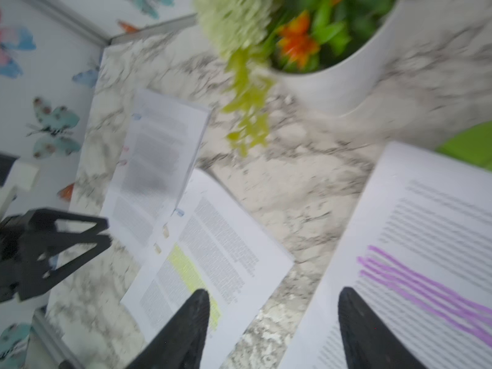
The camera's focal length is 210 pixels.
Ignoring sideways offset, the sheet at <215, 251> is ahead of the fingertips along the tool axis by 0.18 meters.
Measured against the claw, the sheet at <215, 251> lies left.
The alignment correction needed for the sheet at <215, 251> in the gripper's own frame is 0.08 meters to the left and 0.14 meters down.
